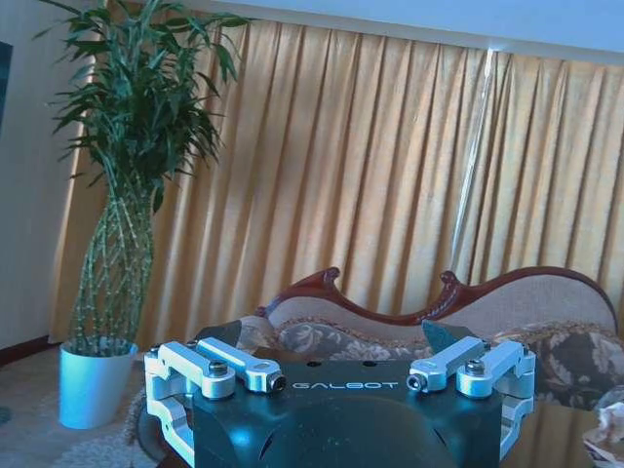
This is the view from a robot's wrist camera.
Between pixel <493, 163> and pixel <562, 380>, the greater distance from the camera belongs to pixel <493, 163>.
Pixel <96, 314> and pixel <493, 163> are 2.39 m apart.
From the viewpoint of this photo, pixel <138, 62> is 1.75 m away.
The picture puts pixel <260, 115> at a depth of 2.48 m.
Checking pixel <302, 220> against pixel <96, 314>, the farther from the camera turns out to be pixel <302, 220>.
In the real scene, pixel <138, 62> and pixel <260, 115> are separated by 0.86 m, point to point.
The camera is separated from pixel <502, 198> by 2.39 m.
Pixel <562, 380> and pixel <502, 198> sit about 1.21 m from each other.
